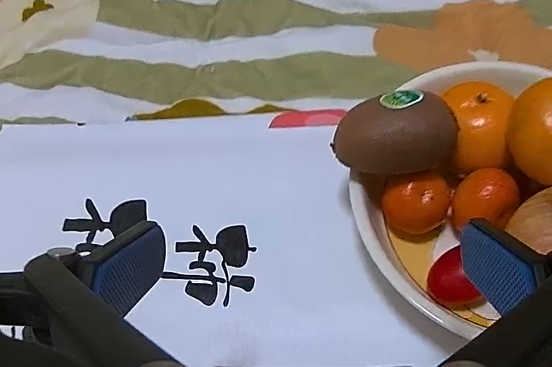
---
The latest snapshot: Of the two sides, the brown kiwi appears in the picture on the right.
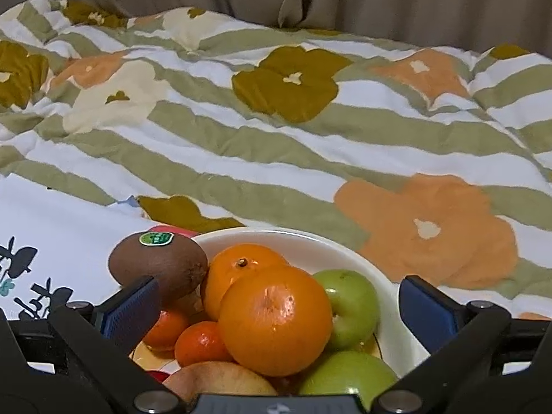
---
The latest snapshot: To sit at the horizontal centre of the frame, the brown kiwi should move right.
